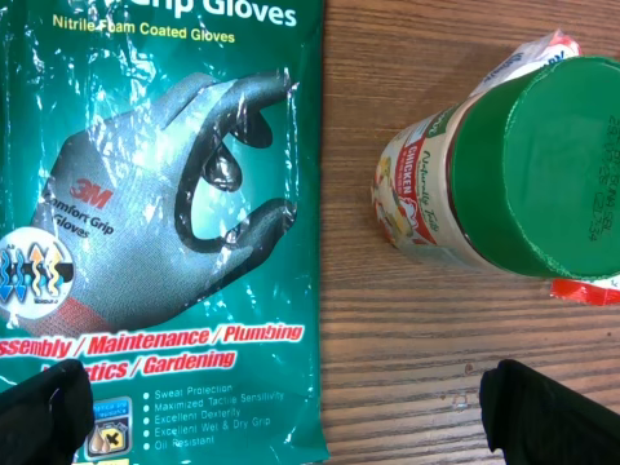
Prompt: Should the robot shift its gripper right or left to close the space between the gripper and the green glove pack?
A. left
B. right
Response: A

Prompt: To place the green-lidded jar at the green glove pack, which direction across the image would it travel, left or right?
A. left
B. right
Response: A

Prompt: Should the gripper go up or down in the frame to retreat from the green glove pack?
A. up
B. down
Response: B

Prompt: Which vertical direction, in this photo, should the gripper move to close the distance between itself and the green-lidded jar?
A. down
B. up
Response: B

